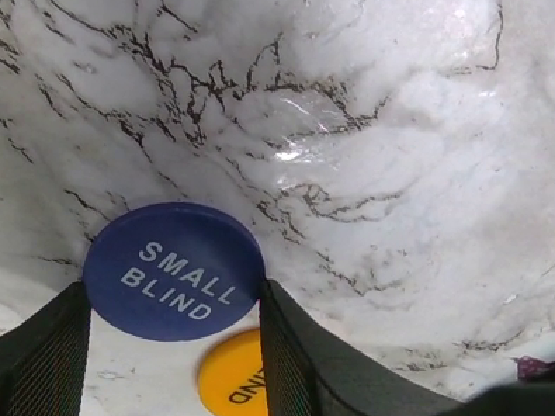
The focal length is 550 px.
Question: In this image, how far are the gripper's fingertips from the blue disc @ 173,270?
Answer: 1.1 cm.

